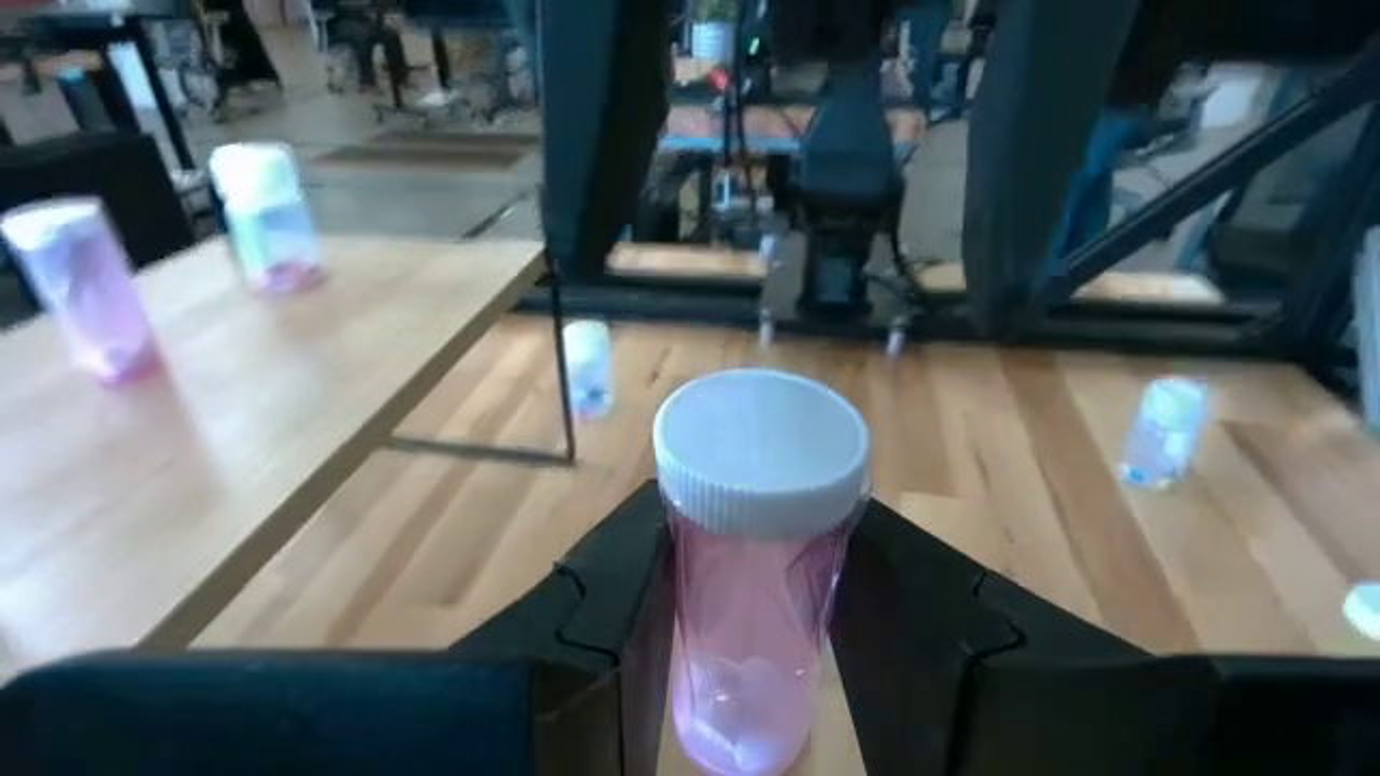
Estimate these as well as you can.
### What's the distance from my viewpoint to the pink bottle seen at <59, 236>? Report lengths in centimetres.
The pink bottle seen at <59, 236> sits about 24 centimetres away.

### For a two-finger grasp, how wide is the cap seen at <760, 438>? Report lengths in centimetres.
About 3 centimetres across.

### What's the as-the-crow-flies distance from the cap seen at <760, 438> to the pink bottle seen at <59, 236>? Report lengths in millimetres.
The distance is about 280 millimetres.

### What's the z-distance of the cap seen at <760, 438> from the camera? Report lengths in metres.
Depth: 0.09 metres.

